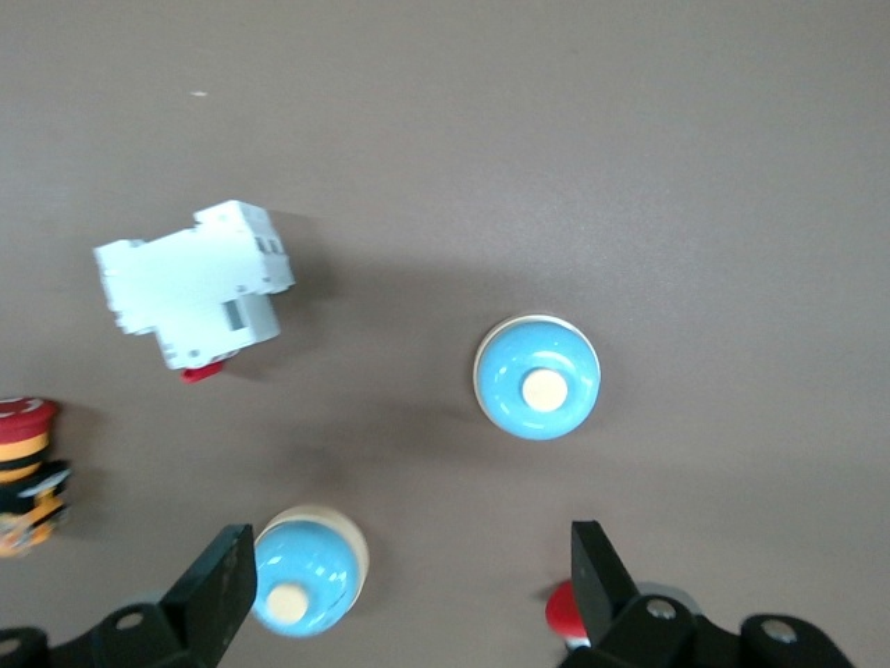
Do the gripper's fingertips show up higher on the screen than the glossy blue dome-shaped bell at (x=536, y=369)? No.
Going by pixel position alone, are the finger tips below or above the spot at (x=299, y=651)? Above.
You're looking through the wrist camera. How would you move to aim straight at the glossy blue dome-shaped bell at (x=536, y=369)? Right by 5.2 cm and up by 3.5 cm.
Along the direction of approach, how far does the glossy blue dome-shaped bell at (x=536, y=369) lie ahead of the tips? Roughly 8.7 cm.
